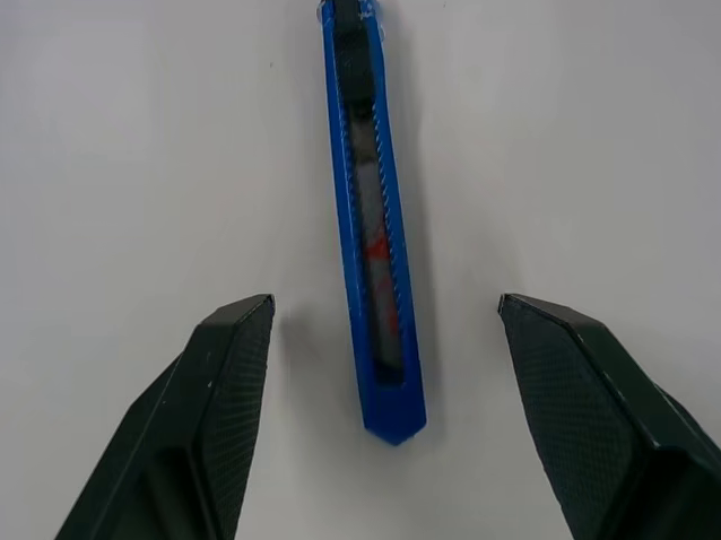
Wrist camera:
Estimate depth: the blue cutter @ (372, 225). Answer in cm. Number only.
10.5

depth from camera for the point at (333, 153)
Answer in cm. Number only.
10.7

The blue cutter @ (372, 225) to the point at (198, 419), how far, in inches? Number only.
2.3

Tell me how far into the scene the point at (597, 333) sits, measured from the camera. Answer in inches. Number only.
2.9

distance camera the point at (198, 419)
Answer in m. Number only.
0.062

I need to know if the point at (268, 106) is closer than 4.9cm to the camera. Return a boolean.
false

